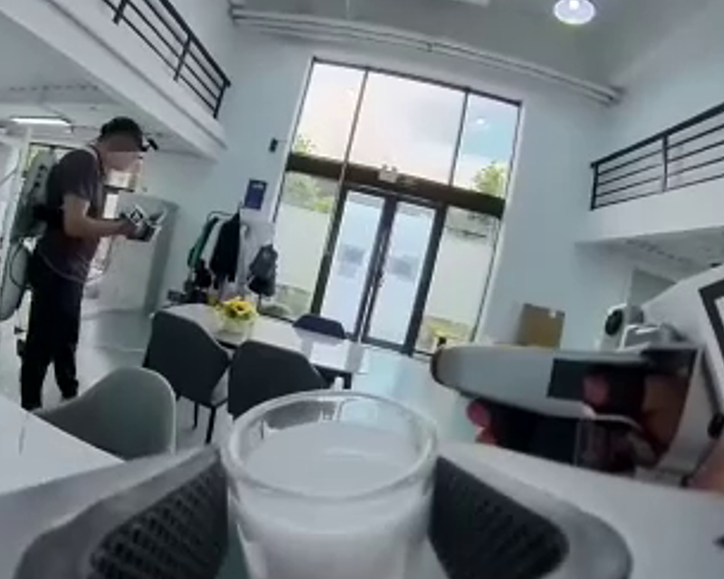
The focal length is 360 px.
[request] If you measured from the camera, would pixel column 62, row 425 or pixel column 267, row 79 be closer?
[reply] pixel column 62, row 425
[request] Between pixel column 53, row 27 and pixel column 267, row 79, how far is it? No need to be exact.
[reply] 4.0m
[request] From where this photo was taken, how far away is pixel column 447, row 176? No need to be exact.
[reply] 5.6m
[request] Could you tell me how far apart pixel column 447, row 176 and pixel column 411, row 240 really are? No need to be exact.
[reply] 1.2m
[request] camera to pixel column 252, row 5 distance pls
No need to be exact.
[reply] 5.0m
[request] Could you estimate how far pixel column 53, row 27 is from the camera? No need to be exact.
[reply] 1.8m
